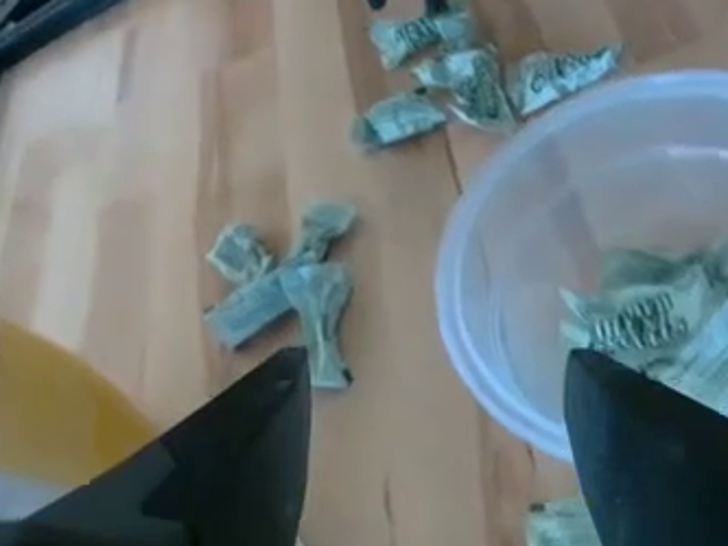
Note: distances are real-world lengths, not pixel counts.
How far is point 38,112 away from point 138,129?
0.131 m

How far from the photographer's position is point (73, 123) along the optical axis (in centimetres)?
50.4

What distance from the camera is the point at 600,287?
0.772 ft

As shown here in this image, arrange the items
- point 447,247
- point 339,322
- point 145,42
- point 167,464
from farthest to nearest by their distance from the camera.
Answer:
point 145,42, point 339,322, point 447,247, point 167,464

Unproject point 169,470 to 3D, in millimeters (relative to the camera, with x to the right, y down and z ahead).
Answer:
(-18, 19, 68)

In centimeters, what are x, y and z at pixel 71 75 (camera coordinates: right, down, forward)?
(-22.5, -15.2, 54.1)

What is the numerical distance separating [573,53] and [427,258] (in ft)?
0.364

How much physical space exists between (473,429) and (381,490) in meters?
0.041

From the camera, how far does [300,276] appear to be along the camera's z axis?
0.309 metres

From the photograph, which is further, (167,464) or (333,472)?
(333,472)

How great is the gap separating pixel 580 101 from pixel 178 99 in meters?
0.320

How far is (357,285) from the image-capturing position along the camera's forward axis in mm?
313

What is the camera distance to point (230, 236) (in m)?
0.351

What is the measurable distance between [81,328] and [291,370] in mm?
327

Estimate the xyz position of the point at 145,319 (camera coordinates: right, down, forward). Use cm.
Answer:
(-11.3, 2.4, 36.8)

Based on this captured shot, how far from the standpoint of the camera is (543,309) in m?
0.215

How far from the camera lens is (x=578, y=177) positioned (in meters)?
0.204

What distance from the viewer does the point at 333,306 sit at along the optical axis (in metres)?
0.303

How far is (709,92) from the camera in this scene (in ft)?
0.584

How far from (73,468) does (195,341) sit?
95 millimetres

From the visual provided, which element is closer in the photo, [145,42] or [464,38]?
[464,38]

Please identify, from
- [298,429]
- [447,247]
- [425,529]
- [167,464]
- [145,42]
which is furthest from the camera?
[145,42]

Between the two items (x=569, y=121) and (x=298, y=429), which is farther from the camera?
(x=569, y=121)
